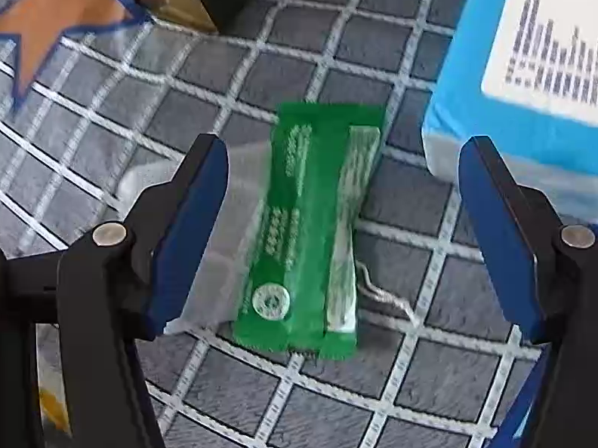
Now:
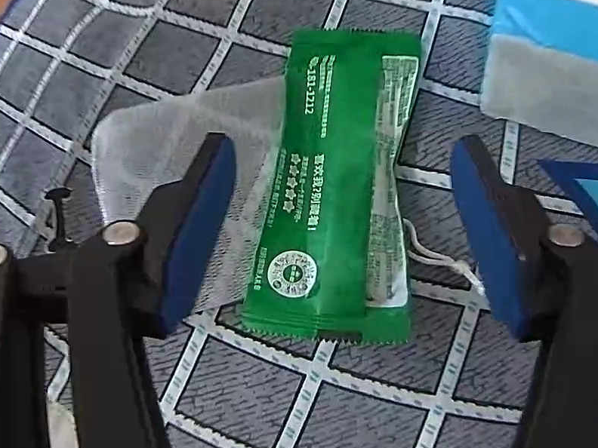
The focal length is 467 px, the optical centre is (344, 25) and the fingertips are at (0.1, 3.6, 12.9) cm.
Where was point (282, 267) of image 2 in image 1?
[264, 296]
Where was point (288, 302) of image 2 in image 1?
[268, 323]
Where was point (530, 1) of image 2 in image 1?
[458, 101]
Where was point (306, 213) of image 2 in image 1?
[283, 254]
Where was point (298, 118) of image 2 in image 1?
[280, 179]
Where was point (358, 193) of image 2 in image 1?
[323, 241]
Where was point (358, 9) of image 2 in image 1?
[335, 82]
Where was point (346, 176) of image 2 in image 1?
[315, 227]
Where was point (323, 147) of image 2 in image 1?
[299, 203]
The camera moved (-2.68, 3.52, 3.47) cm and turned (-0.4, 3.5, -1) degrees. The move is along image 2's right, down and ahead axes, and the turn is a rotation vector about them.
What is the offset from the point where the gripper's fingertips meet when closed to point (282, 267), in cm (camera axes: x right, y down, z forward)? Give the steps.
In image 1: (264, 296)
Lens distortion: too large to triangulate
Depth ~ 14.0 cm
Right of the camera ~ -2.1 cm
Down from the camera ~ 8.1 cm
From the fingertips = (right, down, depth) - fingertips = (-2.1, 8.1, 14.0) - (0.1, 3.6, 12.9) = (-2.2, 4.5, 1.1) cm
Between the fingers? no
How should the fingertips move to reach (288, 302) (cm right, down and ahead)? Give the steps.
In image 1: (268, 323)
Lens distortion: too large to triangulate
Depth ~ 13.1 cm
Right of the camera ~ -1.8 cm
Down from the camera ~ 9.0 cm
From the fingertips = (right, down, depth) - fingertips = (-1.8, 9.0, 13.1) - (0.1, 3.6, 12.9) = (-1.9, 5.4, 0.2) cm
Between the fingers? no
